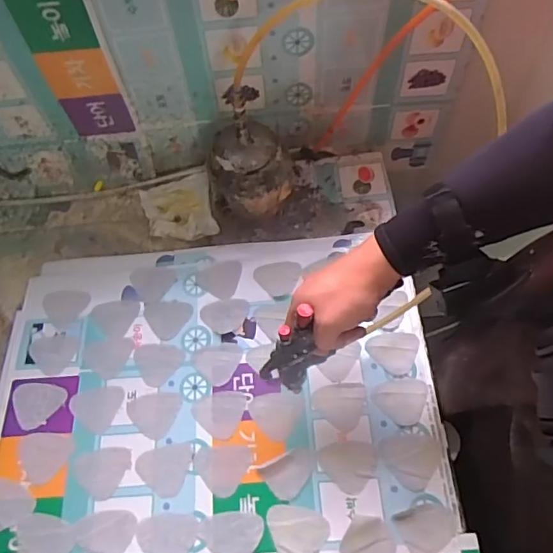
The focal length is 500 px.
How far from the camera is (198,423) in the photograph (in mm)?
596

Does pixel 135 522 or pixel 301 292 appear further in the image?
pixel 135 522

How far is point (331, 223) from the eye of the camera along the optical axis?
715mm

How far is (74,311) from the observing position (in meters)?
0.669

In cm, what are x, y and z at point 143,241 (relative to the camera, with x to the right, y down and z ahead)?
(-19.2, -5.1, 71.9)

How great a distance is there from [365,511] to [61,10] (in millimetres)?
643

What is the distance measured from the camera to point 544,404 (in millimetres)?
403

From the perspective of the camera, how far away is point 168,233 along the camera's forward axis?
720 millimetres

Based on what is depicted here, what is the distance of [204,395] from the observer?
2.003 ft

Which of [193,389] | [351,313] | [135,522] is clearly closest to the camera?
[351,313]

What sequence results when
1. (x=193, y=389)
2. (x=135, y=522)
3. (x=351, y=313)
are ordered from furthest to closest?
1. (x=193, y=389)
2. (x=135, y=522)
3. (x=351, y=313)

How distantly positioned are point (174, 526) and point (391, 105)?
0.610 metres

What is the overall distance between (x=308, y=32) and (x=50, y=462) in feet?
1.940

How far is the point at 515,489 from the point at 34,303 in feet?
2.032

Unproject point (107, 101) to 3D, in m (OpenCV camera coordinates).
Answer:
(-0.224, -0.232, 0.657)

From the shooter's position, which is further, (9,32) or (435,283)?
(9,32)

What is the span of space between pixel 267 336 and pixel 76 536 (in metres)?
0.308

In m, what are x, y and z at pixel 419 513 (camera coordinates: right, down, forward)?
(0.155, 0.256, 0.537)

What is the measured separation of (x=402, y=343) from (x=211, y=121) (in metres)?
0.402

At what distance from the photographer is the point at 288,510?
0.546m

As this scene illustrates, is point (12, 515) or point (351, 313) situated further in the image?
point (12, 515)

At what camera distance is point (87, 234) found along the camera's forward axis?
0.731 m

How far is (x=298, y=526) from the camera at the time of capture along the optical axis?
0.540m
